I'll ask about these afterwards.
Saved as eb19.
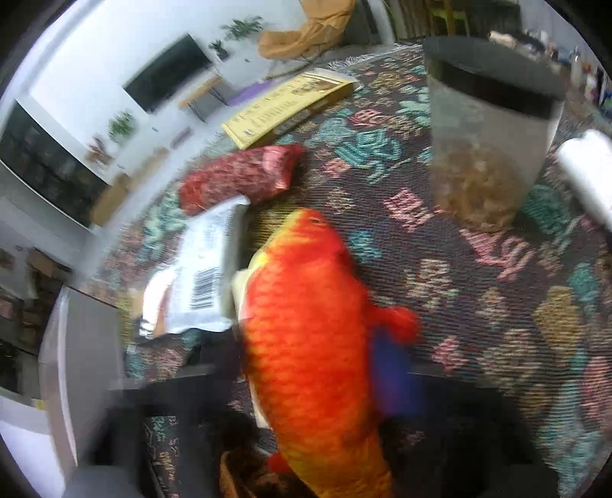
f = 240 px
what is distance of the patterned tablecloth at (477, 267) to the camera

14.0 centimeters

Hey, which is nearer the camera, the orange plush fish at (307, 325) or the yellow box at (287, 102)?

the orange plush fish

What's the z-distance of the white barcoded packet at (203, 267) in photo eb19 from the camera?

18.3 centimeters

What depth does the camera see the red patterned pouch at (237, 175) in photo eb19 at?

21.4 centimeters

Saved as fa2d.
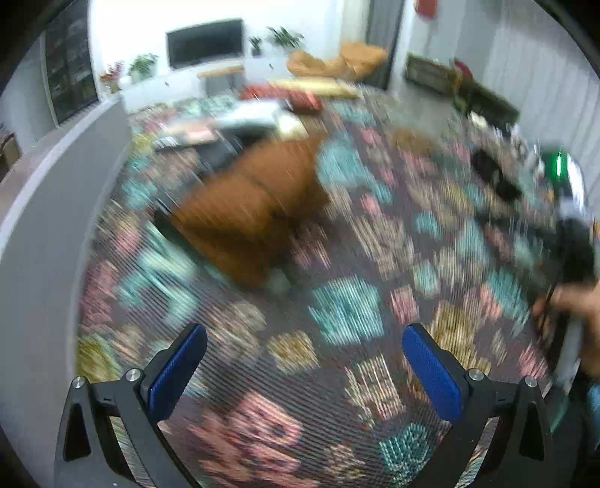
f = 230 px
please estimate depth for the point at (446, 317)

14.7 centimeters

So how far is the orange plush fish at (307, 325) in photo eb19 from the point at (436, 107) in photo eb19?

15.1 centimeters

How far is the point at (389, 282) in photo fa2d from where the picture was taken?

16.3 centimeters

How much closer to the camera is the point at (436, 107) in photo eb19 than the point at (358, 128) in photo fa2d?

21.0 centimeters

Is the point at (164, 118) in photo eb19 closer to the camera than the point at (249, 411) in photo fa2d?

no

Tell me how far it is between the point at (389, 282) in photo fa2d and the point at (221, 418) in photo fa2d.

14.5 centimeters

